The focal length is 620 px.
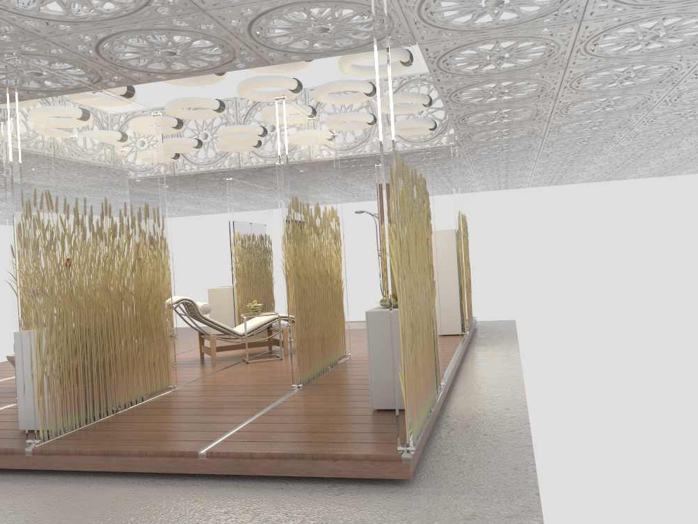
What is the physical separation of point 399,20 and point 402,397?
2.32 metres

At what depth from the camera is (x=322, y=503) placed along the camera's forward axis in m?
3.27

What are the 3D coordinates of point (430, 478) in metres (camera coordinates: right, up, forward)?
(0.46, -1.23, 3.55)

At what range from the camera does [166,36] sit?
4473mm

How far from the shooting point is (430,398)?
4310mm

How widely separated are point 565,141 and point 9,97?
26.2ft

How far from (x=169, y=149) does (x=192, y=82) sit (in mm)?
3632

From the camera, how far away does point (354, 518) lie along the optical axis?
10.0ft

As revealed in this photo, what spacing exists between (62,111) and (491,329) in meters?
7.73

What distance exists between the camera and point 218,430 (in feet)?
13.9

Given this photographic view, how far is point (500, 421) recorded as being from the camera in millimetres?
4666

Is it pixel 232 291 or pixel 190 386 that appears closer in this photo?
pixel 190 386

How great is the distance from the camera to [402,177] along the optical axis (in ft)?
12.0

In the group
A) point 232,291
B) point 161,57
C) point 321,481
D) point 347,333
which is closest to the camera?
point 321,481

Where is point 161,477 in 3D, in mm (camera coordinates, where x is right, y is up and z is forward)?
(-1157, -1331, 3862)

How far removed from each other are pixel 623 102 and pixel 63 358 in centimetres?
654

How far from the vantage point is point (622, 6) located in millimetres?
4412

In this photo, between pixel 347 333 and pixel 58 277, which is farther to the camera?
pixel 347 333

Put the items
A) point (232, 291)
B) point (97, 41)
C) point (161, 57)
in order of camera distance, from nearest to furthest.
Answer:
1. point (97, 41)
2. point (161, 57)
3. point (232, 291)

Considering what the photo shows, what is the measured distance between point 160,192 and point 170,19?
194 cm

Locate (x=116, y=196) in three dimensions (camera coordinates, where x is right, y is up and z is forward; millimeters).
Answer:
(-1904, 537, 5103)

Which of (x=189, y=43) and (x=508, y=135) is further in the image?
(x=508, y=135)

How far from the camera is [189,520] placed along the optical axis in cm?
316
